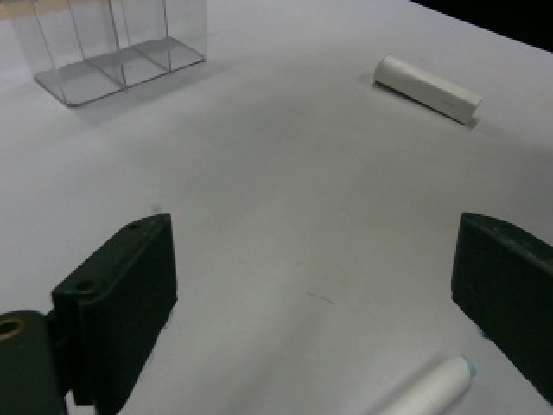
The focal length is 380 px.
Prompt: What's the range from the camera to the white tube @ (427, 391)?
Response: 0.14 m

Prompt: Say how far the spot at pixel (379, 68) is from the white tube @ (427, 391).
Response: 0.26 m

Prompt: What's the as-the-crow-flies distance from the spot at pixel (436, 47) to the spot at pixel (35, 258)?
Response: 0.42 m

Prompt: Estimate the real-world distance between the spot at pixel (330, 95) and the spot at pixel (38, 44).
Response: 0.21 m

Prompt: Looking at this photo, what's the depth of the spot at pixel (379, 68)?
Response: 0.32 m

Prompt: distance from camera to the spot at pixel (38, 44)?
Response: 0.24 m

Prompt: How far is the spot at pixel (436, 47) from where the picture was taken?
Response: 0.41 m

